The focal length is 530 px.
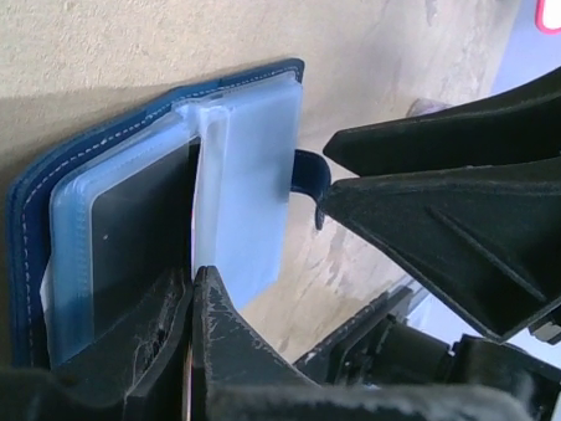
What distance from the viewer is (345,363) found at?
438 millimetres

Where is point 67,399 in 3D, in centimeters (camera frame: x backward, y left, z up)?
(-3.8, 1.6, -1.4)

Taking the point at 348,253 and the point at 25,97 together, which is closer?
the point at 25,97

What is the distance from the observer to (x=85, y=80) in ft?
0.429

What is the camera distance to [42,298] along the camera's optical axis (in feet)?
0.367

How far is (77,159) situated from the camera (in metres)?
0.118

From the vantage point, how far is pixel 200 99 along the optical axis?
16.6cm

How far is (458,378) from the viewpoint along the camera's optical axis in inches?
18.03

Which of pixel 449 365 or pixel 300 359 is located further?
pixel 449 365

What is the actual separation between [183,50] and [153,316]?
9.1 cm

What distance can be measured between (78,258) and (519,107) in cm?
17.0

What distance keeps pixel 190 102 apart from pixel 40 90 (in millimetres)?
50

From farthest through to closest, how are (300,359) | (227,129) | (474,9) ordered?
(474,9) > (300,359) > (227,129)

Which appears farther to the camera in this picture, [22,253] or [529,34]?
[529,34]

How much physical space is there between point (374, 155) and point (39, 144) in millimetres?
138

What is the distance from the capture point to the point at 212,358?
0.083 metres

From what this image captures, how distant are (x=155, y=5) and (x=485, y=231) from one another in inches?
5.15

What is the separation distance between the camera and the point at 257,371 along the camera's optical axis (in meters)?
0.079

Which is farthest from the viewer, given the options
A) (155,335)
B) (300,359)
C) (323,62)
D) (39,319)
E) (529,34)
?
(529,34)

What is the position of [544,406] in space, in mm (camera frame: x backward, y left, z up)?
(-426, -195, -146)

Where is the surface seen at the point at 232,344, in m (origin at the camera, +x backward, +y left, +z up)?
(-0.090, 0.008, -0.022)

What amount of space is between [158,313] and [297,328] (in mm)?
253

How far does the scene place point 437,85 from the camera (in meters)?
0.441
